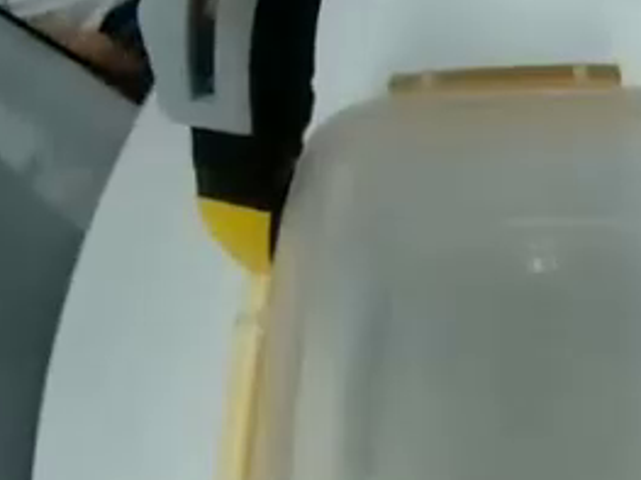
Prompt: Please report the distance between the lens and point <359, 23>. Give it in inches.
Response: 11.4

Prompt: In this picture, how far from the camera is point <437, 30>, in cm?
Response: 26.1

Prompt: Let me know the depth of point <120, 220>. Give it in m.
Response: 0.281

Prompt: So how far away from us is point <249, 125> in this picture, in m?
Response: 0.103

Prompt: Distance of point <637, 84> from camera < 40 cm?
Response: Yep.

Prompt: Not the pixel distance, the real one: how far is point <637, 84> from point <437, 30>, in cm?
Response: 11.0

